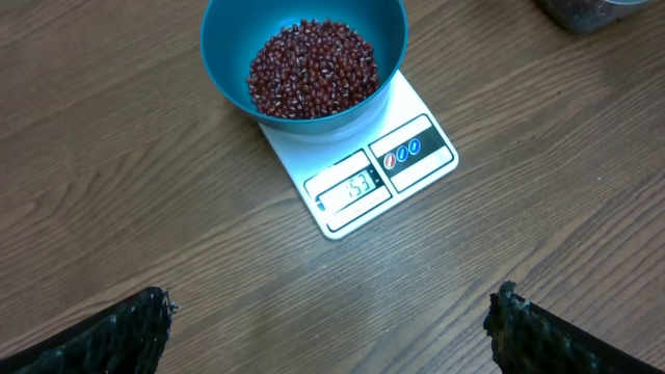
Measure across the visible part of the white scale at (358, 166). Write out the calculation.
Real span ≈ 15.1 cm
Opposite edges: (295, 184), (426, 108)
Span in the image = √((426 − 295)² + (184 − 108)²) = 151 px
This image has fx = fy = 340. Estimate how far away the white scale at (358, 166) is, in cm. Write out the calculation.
Depth = focal length × real span ÷ span in the image = 340 × 15.1 ÷ 151 = 34.0 cm
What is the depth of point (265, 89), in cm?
31.7
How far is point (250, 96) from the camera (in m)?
0.319
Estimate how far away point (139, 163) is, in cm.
35.5
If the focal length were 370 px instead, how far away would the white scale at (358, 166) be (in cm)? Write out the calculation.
Depth = focal length × real span ÷ span in the image = 370 × 15.1 ÷ 151 = 37.0 cm
